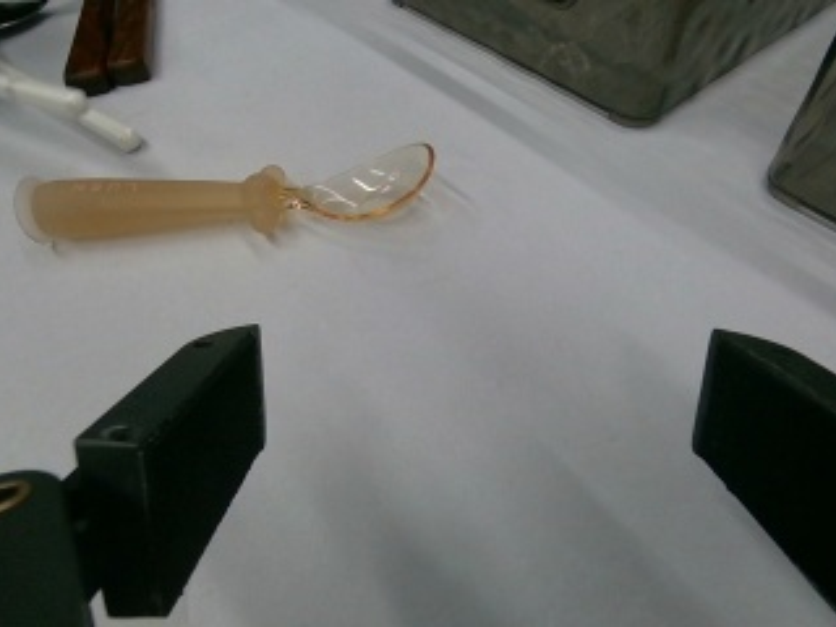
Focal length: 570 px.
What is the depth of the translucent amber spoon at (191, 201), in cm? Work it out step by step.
Physical size ≈ 12.8 cm
Edge pixels: (19, 217), (425, 181)
Size in the image = √((425 - 19)² + (217 - 181)²) = 408 px
Distance from the camera = focal length × physical size / size in the image = 570 × 12.8 / 408 = 17.9 cm
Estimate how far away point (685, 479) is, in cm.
12.6
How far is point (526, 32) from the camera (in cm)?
21.1
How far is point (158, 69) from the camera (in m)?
0.25
